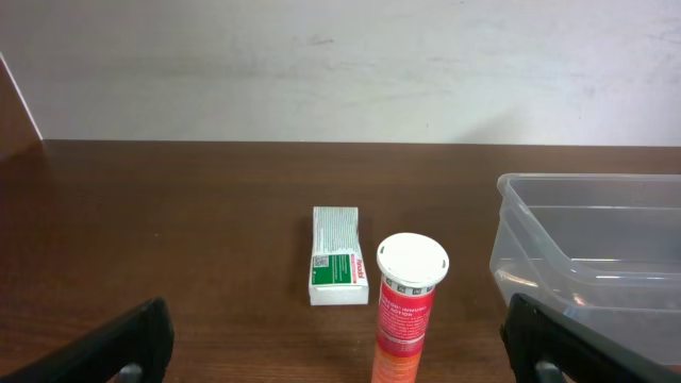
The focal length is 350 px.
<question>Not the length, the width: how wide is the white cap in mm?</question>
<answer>33mm</answer>
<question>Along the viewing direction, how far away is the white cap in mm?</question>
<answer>163mm</answer>
